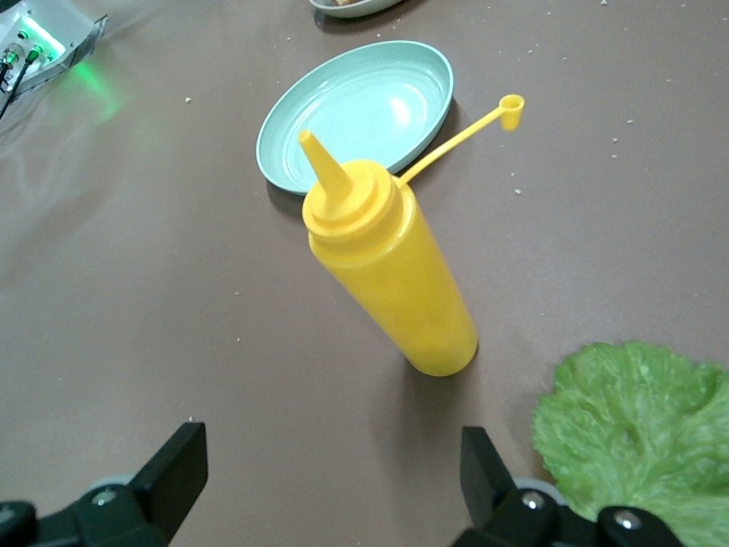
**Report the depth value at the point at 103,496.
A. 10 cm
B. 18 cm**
A. 10 cm

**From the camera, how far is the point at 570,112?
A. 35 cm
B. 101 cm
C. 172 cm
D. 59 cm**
A. 35 cm

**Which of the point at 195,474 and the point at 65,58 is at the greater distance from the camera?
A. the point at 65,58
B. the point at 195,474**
A. the point at 65,58

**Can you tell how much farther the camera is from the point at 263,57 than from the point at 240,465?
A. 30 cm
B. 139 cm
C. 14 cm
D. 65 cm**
A. 30 cm

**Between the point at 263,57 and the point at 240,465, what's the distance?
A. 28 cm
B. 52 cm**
B. 52 cm

